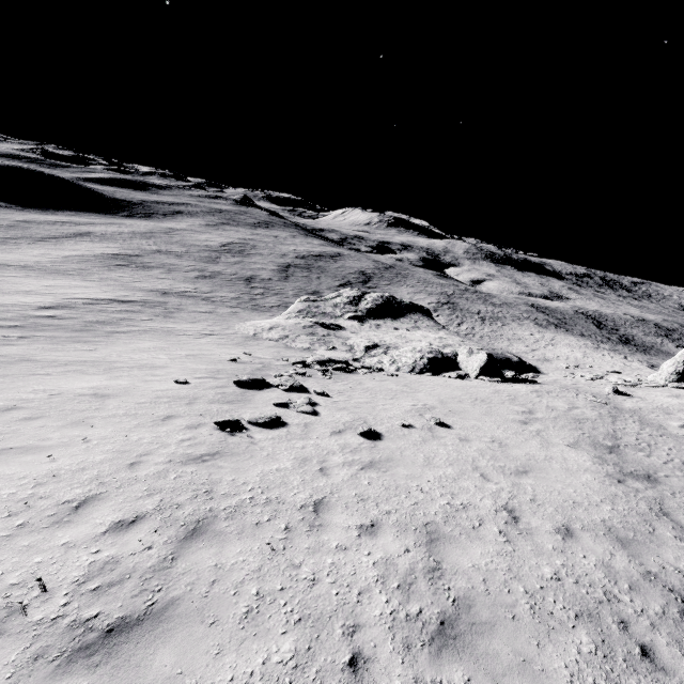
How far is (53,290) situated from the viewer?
3250cm

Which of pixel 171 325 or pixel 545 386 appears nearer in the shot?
pixel 545 386

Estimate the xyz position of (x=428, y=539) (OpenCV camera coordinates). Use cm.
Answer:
(156, 357, 620)

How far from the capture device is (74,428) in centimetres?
884

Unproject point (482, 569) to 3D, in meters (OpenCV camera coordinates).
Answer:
(2.33, 3.76, 5.66)

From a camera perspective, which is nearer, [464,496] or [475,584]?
[475,584]

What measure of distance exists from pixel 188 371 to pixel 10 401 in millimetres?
6375

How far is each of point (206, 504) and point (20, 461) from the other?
4.25 m

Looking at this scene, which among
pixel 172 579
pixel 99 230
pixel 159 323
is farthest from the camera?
pixel 99 230

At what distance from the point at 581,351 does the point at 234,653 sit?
55775 millimetres

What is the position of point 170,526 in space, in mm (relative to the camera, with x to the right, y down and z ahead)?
(-2860, 3074, 5703)

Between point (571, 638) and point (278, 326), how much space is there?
28631mm

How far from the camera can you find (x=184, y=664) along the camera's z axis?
12.3 ft

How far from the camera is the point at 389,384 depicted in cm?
1808

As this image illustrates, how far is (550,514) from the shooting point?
744 cm

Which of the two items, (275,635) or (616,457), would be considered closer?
(275,635)

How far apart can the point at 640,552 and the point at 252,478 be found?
791 cm

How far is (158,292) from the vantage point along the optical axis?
41.1 metres

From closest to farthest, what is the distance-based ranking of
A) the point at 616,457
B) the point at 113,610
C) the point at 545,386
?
1. the point at 113,610
2. the point at 616,457
3. the point at 545,386

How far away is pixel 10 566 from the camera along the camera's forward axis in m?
4.62

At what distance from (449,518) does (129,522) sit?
19.1 feet

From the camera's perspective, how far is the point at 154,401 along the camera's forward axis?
1141 cm

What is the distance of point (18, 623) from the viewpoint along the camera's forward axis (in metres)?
3.92
